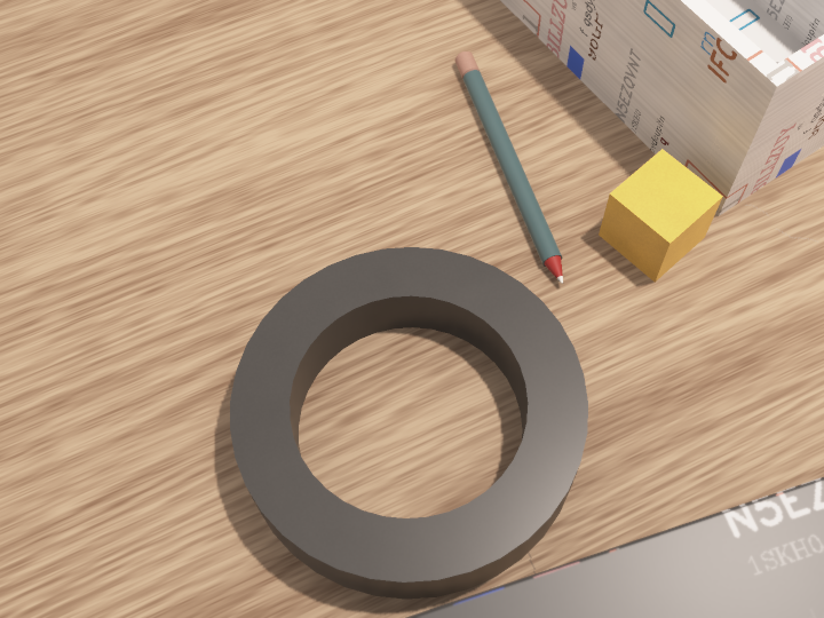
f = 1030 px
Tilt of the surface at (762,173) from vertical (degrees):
0°
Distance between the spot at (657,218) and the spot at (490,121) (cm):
8.2cm
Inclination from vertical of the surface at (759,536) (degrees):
90°
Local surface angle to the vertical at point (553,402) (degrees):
90°
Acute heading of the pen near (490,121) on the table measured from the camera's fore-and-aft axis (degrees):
15°
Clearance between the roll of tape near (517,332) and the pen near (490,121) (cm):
1.9cm
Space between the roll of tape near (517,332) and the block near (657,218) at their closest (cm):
4.6cm
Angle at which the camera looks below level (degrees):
63°
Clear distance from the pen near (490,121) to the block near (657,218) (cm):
1.8cm
